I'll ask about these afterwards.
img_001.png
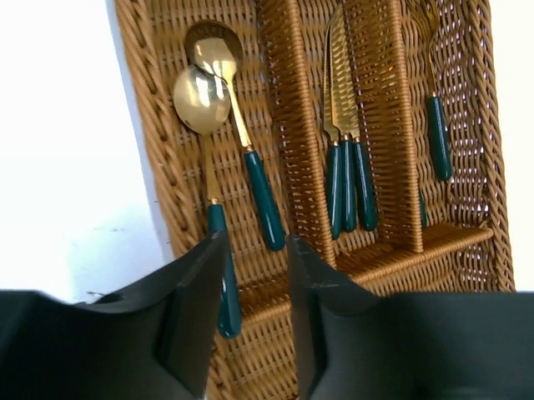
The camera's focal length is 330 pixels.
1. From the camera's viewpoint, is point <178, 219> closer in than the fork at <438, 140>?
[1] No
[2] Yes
2
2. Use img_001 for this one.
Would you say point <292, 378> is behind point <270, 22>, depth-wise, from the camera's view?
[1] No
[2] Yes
2
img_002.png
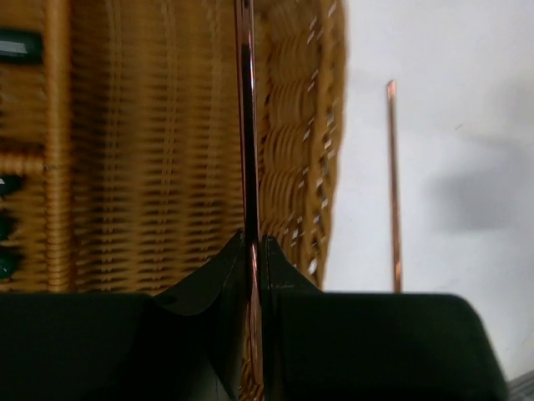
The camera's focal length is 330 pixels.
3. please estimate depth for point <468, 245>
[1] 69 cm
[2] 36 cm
2
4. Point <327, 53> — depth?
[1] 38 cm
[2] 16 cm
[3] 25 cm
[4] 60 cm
2
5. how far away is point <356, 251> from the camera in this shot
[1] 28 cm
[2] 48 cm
1
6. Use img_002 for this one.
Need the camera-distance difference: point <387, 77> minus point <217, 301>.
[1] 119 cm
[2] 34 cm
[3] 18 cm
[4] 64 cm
3
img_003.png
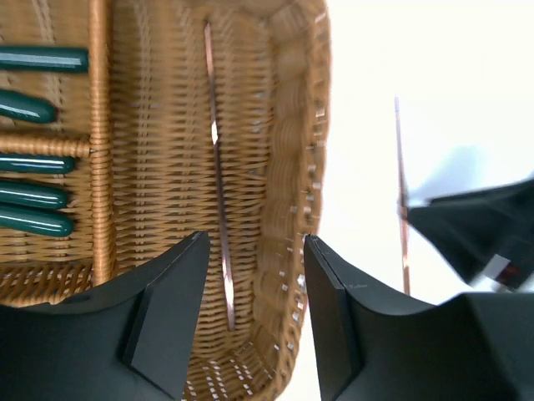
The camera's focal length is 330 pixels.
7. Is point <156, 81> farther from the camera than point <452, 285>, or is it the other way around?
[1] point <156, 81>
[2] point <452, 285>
2
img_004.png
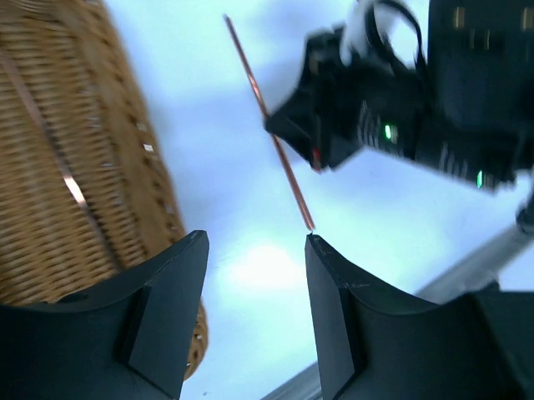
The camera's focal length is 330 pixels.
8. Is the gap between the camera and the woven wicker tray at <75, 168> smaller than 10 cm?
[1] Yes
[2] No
2
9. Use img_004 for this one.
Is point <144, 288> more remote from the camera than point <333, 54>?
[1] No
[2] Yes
1
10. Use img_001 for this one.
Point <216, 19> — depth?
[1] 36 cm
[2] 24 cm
2
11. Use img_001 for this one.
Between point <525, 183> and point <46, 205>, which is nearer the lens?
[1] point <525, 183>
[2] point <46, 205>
2
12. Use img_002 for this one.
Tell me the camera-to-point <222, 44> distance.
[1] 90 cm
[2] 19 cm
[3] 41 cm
2
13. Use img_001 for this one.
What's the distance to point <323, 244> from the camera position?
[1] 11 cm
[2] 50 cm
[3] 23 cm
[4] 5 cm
3
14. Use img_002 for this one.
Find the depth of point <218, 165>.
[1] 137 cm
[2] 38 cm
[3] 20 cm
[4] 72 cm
3
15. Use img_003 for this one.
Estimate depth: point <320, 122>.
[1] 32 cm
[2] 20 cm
2
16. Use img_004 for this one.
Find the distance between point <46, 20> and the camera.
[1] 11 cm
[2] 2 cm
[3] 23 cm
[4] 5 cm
3
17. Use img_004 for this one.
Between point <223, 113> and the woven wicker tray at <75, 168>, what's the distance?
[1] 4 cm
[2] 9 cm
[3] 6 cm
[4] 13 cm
4
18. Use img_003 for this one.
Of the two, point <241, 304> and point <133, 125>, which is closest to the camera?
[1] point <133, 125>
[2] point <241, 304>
1
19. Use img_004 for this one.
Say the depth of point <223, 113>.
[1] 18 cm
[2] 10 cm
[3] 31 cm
3
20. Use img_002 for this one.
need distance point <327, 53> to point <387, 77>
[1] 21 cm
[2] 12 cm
2
